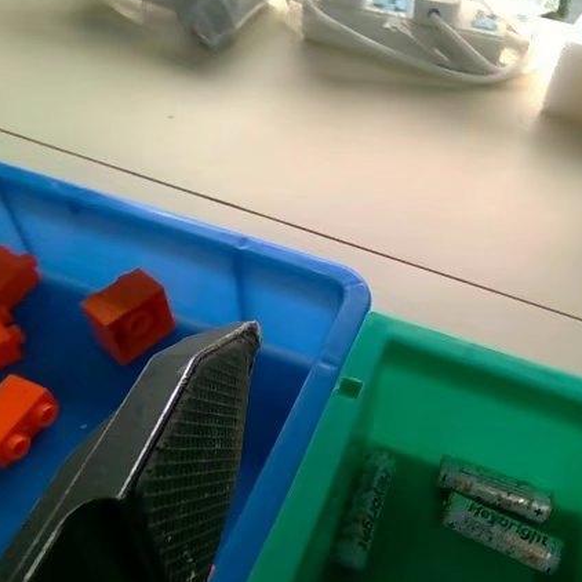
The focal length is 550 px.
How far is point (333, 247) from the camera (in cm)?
30.2
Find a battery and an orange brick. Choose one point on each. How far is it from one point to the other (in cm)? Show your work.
Battery: pixel (466, 516), depth ≈ 20.4 cm
Orange brick: pixel (19, 408), depth ≈ 21.5 cm
Gap in the image plane ≈ 18.0 cm
Depth gap = 21.5 - 20.4 = 1.1 cm
Distance = √(gap in the image plane² + depth gap²) = √(18.0² + 1.1²) = 18.0 cm
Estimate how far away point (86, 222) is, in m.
0.237
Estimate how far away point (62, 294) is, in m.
0.270
